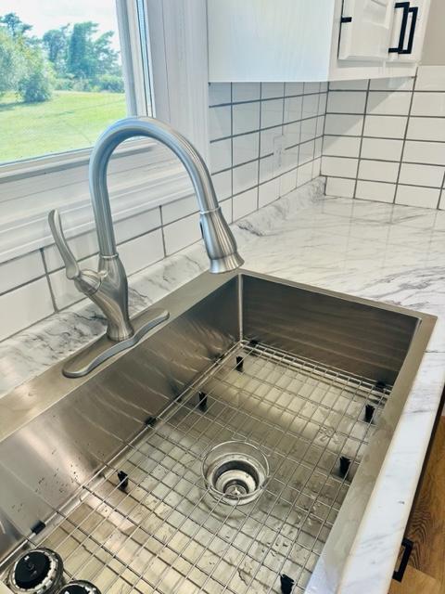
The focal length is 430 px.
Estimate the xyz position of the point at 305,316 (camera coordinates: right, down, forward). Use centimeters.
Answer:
(20, 5, 103)

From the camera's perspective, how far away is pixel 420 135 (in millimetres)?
1566

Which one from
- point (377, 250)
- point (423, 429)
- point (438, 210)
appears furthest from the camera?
point (438, 210)

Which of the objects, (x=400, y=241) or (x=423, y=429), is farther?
(x=400, y=241)

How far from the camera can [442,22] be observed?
57.8 inches

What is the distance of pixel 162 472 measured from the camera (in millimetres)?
755

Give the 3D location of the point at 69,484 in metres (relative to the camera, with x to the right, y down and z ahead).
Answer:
(-0.26, 0.32, 0.72)

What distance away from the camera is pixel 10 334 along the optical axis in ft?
2.39

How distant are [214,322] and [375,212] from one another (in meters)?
0.91

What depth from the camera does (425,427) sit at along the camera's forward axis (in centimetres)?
63

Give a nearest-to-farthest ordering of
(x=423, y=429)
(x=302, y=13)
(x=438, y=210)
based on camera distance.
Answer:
(x=423, y=429), (x=302, y=13), (x=438, y=210)

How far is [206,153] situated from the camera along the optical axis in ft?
3.43

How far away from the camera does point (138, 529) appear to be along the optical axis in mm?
657

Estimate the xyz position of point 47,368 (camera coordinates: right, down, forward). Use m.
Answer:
(-0.30, 0.12, 0.73)

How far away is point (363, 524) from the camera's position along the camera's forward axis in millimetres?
502

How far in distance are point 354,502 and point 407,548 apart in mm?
522

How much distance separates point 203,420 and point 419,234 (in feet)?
3.14

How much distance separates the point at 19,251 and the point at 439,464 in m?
1.72

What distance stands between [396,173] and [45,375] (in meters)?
1.48

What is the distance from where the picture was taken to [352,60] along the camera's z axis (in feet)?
3.02

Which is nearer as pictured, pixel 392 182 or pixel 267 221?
pixel 267 221

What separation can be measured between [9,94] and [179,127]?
37 centimetres

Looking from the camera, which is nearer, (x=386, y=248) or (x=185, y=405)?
(x=185, y=405)
